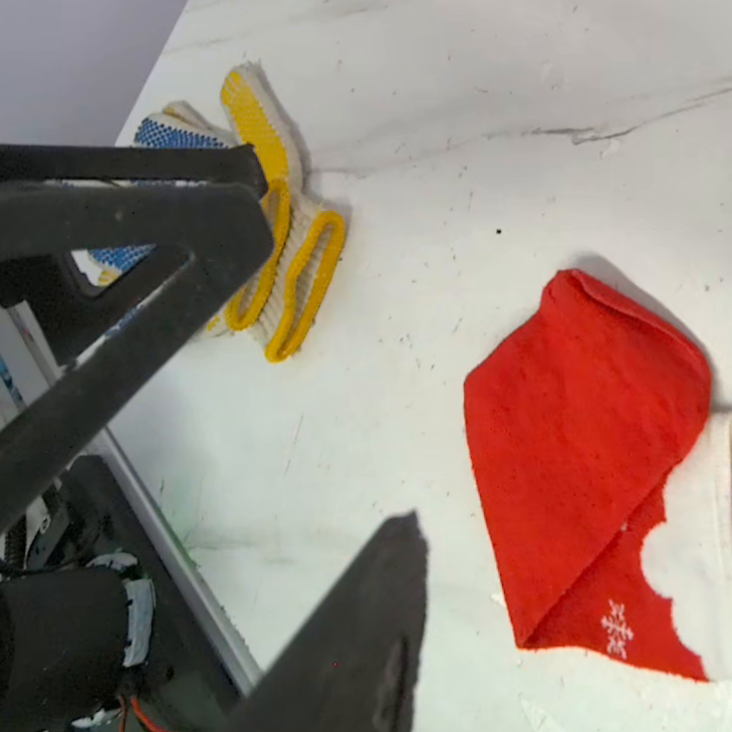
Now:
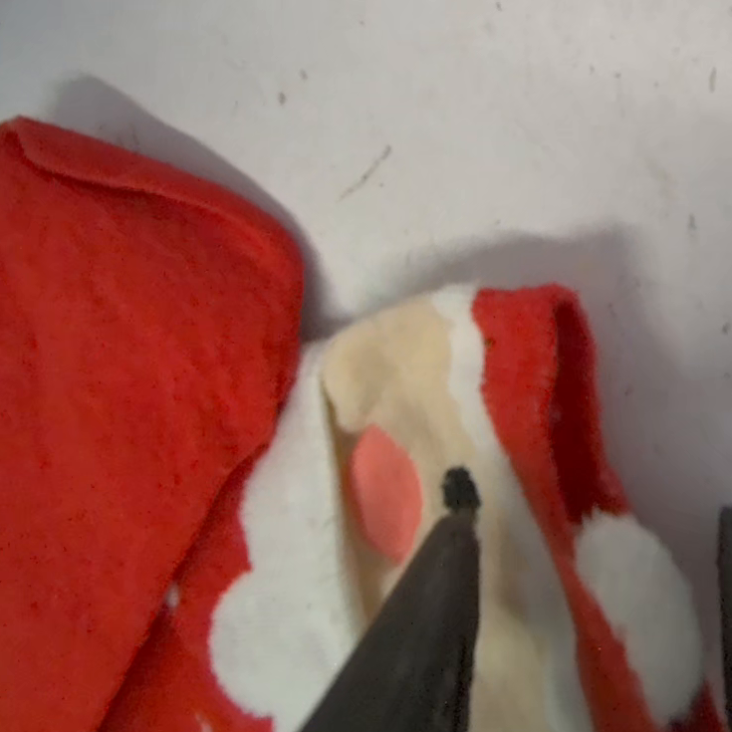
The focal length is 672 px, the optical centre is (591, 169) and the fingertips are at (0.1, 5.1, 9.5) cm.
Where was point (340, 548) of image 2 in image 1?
[726, 517]
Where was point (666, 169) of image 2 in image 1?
out of view
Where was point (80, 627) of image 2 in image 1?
[579, 526]
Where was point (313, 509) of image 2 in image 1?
[710, 495]
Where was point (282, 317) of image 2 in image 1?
[703, 395]
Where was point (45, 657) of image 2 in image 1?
[556, 538]
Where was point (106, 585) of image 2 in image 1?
[598, 509]
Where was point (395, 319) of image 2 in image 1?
out of view
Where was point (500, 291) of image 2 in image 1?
out of view
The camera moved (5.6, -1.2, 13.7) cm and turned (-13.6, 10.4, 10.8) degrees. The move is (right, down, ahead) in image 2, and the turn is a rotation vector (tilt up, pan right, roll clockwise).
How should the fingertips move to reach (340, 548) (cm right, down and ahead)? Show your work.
Same point in image 1: (726, 517)
Lens distortion: small
Corrected for the turn = (726, 517) rotated by (13.6, -10.4, -10.8) degrees = (638, 312)
Parallax in x = 638 - 340 = 298 px
Pixels from centre = 638 - 591 = 47 px
Depth = (focal length × move right - pixels from centre × move ahead) / parallax = (672 × 5.6 - 47 × 13.7) / 298 = (3763.2 - 643.9) / 298 = 3119.3 / 298 = 10.5 cm
Right of the camera ≈ -3.9 cm
Down from the camera ≈ 5.5 cm
Offset = (right, down, depth) - fingertips = (-3.9, 5.5, 10.5) - (0.1, 5.1, 9.5) = (-4.0, 0.4, 1.0) cm
Between the fingers? maybe
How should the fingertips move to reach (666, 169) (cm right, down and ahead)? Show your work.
Same point in image 1: out of view, so can't triangulate
Depth ≈ 10.2 cm
Right of the camera = (x - centre x) × depth / focal length = (666 - 591) × 10.2 / 672 = 1.1 cm
Down from the camera = (y - centre y) × depth / focal length = (169 - 169) × 10.2 / 672 = 0.0 cm
Offset = (right, down, depth) - fingertips = (1.1, 0.0, 10.2) - (0.1, 5.1, 9.5) = (1.0, -5.1, 0.7) cm
Between the fingers? no
